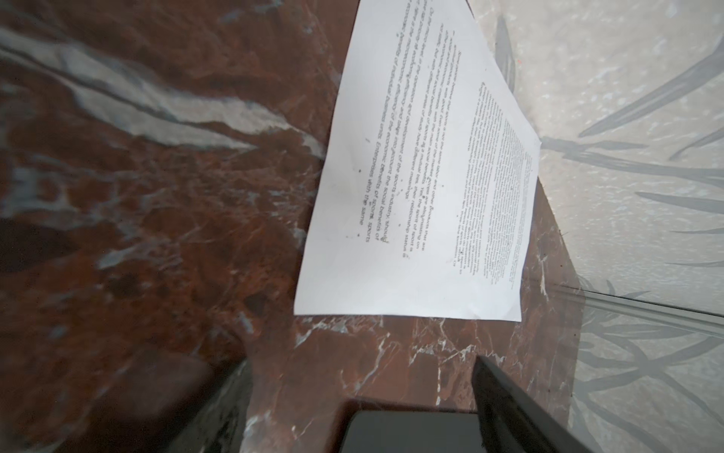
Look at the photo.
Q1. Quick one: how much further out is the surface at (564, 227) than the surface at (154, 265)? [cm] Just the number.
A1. 39.1

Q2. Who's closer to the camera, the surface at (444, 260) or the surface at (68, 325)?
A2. surface at (68, 325)

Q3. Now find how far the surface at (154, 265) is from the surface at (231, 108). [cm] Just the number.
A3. 5.4

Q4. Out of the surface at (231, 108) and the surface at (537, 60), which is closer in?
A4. surface at (231, 108)

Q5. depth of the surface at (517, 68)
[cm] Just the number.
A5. 25.4

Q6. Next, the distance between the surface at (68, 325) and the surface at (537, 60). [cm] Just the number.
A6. 34.8

